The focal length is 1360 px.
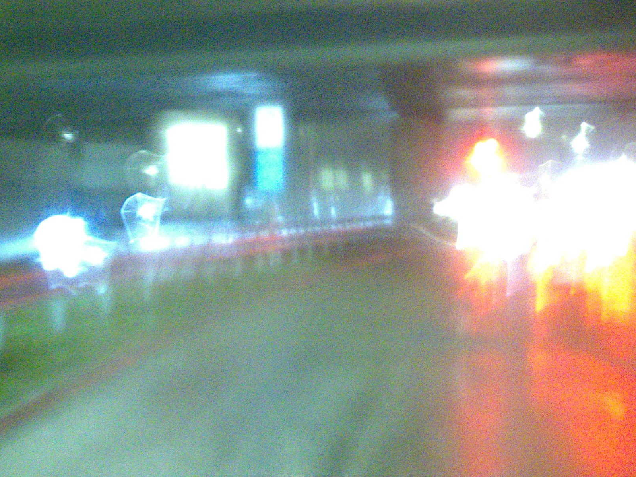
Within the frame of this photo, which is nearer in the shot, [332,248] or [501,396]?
[501,396]

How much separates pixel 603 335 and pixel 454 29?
57.2ft

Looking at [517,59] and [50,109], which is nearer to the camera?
[50,109]

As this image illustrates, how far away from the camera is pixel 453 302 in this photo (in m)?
22.2

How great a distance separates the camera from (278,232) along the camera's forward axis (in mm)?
29610

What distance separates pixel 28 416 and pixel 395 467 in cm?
284

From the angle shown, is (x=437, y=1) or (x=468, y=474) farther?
(x=437, y=1)

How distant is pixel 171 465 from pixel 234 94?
70.8ft

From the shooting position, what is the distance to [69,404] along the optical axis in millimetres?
10438

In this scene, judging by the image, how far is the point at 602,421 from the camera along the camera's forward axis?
1045 cm

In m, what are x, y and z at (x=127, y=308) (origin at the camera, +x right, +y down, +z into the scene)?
(-2.60, 0.95, 18.59)

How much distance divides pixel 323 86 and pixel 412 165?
24.0m

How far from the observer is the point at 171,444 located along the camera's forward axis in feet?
29.3

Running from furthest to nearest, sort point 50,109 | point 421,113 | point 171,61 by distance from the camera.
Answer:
point 421,113 → point 171,61 → point 50,109

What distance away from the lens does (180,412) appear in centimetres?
1038

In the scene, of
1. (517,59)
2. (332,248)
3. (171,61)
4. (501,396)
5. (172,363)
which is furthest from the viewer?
(171,61)

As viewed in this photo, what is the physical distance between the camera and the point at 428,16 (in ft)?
109

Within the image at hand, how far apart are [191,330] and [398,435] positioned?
685 centimetres

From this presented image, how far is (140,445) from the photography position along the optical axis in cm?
889

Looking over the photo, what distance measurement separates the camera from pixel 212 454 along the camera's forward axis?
8675 millimetres

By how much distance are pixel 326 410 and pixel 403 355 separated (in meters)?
3.73

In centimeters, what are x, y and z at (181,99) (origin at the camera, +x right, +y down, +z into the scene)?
(-292, -296, 2904)

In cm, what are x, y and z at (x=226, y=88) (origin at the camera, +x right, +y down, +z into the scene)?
(-197, -323, 2940)
